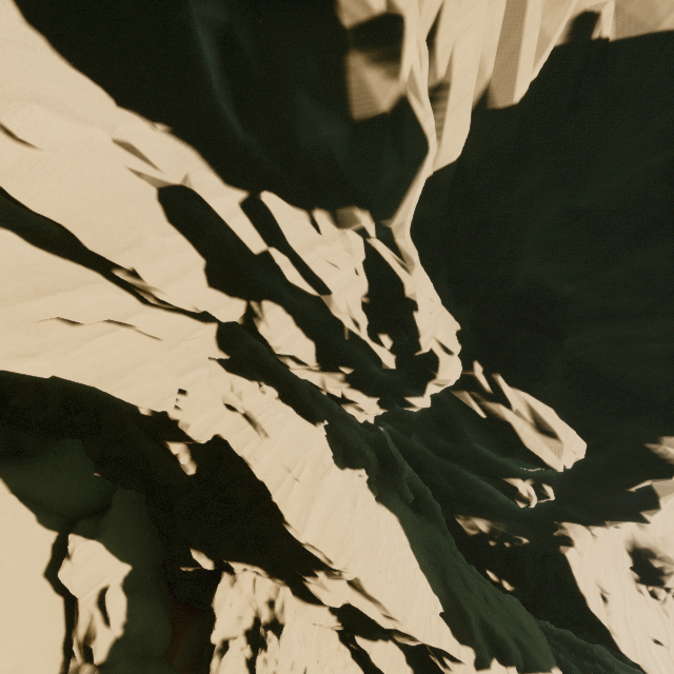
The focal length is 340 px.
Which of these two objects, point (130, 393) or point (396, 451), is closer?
point (130, 393)

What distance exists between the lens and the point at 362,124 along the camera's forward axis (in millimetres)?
8031

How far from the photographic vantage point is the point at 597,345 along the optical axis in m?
17.3

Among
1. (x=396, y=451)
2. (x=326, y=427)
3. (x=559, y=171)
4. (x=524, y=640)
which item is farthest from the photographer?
(x=396, y=451)

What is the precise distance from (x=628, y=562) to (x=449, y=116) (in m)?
27.2

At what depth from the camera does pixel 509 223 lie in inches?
643

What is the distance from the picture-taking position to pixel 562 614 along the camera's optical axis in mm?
17094

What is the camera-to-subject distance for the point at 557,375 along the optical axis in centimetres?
1688

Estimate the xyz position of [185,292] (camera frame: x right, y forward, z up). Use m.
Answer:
(-4.46, 9.94, 1.32)

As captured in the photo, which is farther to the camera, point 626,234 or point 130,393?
point 626,234

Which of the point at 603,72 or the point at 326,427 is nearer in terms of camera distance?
the point at 603,72

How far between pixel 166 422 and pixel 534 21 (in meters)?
16.8

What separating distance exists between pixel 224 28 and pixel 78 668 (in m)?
19.7

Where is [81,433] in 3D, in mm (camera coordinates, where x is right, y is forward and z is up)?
(-10100, 13328, -3811)

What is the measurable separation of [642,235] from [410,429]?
1547 centimetres

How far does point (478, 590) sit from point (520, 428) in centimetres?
1430

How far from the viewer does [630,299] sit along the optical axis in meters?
15.5

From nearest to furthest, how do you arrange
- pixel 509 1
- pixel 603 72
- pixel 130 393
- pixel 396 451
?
pixel 130 393 < pixel 509 1 < pixel 603 72 < pixel 396 451

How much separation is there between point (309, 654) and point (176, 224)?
16045 millimetres

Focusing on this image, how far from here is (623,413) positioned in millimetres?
16922

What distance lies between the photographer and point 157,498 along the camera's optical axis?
1468 centimetres

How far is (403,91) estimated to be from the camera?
7402 mm

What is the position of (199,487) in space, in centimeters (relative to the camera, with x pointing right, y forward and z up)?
(-565, 1384, -616)
